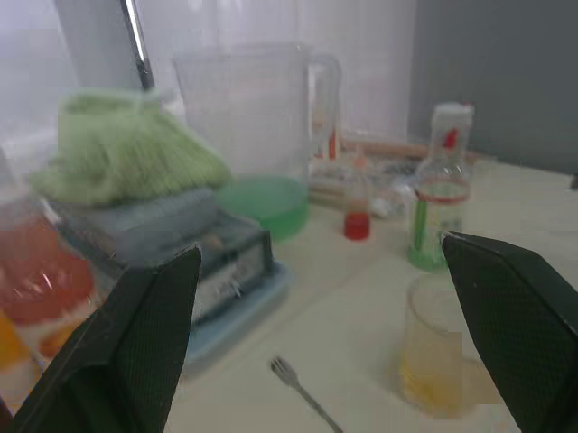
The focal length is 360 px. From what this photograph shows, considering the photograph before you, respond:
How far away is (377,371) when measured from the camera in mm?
330

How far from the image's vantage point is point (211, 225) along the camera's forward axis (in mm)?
385

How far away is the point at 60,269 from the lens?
10.57 inches

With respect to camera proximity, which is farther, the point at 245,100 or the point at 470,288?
the point at 245,100

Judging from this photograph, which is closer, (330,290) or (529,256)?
(529,256)

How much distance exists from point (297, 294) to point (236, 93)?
0.831 ft

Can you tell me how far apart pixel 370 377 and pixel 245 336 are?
0.423 ft

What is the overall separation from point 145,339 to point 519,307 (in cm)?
7.2

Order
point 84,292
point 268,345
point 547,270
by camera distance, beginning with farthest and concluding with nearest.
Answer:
point 268,345 → point 84,292 → point 547,270

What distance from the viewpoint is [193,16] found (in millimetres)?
694

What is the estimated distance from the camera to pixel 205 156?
374mm

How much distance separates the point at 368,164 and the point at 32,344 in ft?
1.348

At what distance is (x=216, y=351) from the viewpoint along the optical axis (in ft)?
1.098

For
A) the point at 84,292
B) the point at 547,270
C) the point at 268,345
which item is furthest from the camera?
the point at 268,345

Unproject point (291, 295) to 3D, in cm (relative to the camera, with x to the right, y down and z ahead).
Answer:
(0.3, 9.5, 43.4)

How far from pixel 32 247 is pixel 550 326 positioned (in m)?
0.298

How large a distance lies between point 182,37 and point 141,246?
1.760 ft

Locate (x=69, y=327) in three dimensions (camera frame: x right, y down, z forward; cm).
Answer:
(-16.7, 8.5, 26.9)

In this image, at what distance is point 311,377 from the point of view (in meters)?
0.331

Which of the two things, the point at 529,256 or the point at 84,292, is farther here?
the point at 84,292

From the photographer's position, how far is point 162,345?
74 mm

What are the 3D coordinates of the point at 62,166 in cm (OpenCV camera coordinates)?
(-19.7, -4.4, 30.8)

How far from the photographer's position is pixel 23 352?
0.931 feet
